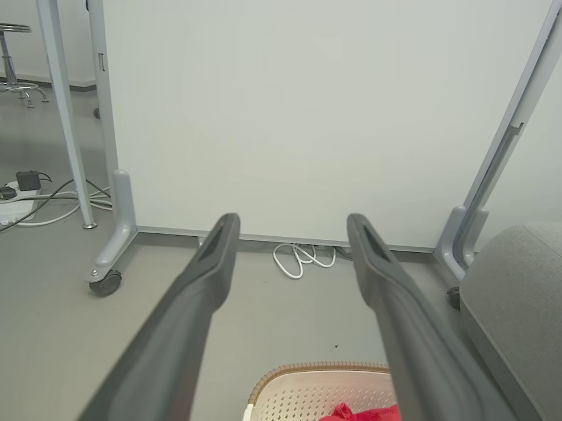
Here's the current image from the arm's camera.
If you measured from the camera, would the point at (381,404) or the point at (280,58) be closer?
A) the point at (280,58)
B) the point at (381,404)
B
Let me know whether the point at (480,186) is farther from the camera than 50 inches.
A) No
B) Yes
A
Could you estimate how far the point at (125,141) is from the camera?
A) 123.0 inches
B) 58.7 inches
C) 28.0 inches
C
how far away is the point at (126,202) from the camera in this shot
A) 45.9 inches
B) 30.9 inches
B
How far from the camera would you say the point at (28,71) is?
A) 50.3 inches
B) 93.7 inches
B
What depth does the camera see the point at (55,362) at?
A) 7.5 inches
B) 21.9 inches
C) 12.8 inches
B
